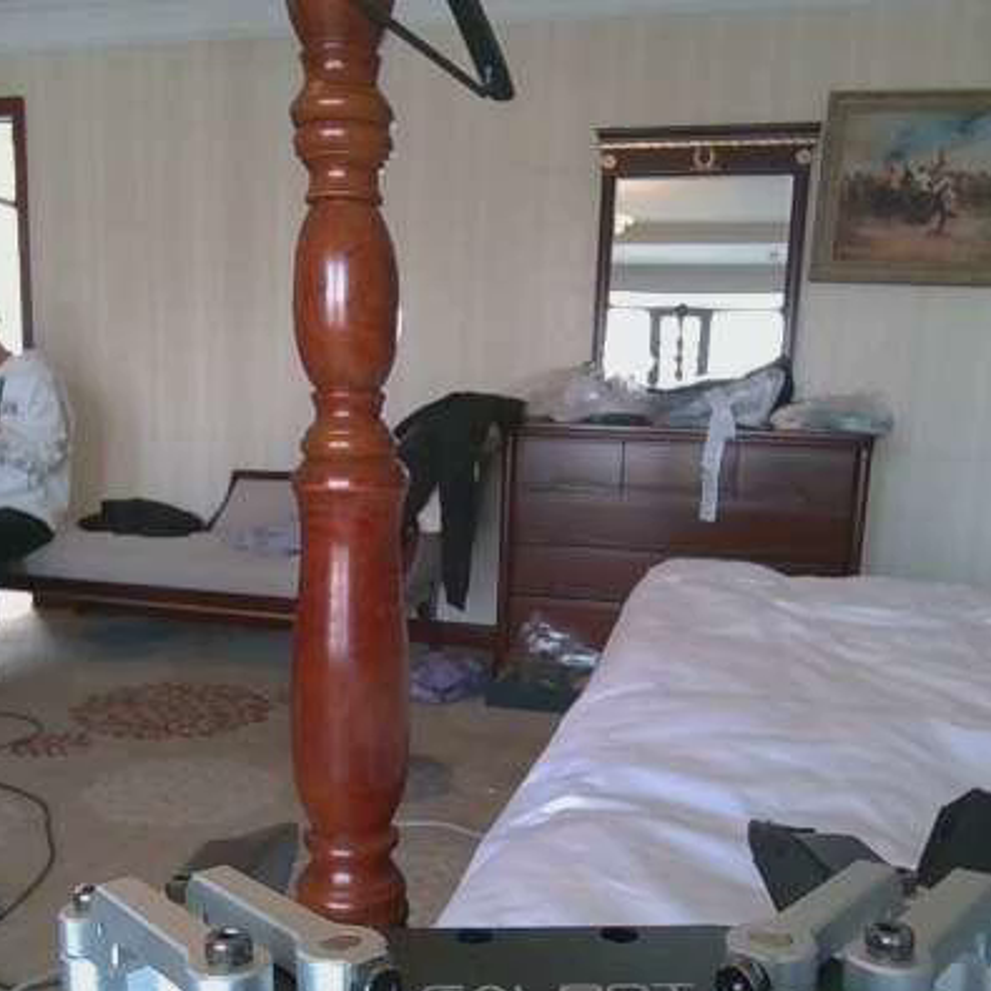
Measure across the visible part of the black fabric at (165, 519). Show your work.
True size ~ 42.0 cm
Edge pixels: (97, 512), (204, 523)
Apparent size = sqrt((204 - 97)**2 + (523 - 512)**2) = 108 px
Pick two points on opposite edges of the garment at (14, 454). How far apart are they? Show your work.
True size ~ 50.3 cm
Edge pixels: (12, 357), (16, 508)
Apparent size = sqrt((16 - 12)**2 + (508 - 357)**2) = 151 px
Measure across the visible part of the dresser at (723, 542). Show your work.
True size ~ 112.6 cm
Edge pixels: (505, 534), (858, 548)
Apparent size = sqrt((858 - 505)**2 + (548 - 534)**2) = 353 px
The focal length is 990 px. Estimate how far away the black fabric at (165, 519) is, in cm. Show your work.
Distance = focal length * true size / apparent size = 990 * 42.0 / 108 = 385.0 cm
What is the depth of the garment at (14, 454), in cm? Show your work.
Distance = focal length * true size / apparent size = 990 * 50.3 / 151 = 329.8 cm
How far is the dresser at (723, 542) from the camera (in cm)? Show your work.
Distance = focal length * true size / apparent size = 990 * 112.6 / 353 = 315.8 cm
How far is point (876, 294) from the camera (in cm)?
335.7
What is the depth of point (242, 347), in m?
3.914
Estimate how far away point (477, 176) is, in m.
3.596
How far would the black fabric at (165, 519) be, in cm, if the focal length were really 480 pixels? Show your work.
Distance = focal length * true size / apparent size = 480 * 42.0 / 108 = 186.7 cm
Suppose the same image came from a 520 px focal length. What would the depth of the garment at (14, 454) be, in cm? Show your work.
Distance = focal length * true size / apparent size = 520 * 50.3 / 151 = 173.2 cm
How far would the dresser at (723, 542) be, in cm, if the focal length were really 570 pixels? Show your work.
Distance = focal length * true size / apparent size = 570 * 112.6 / 353 = 181.8 cm
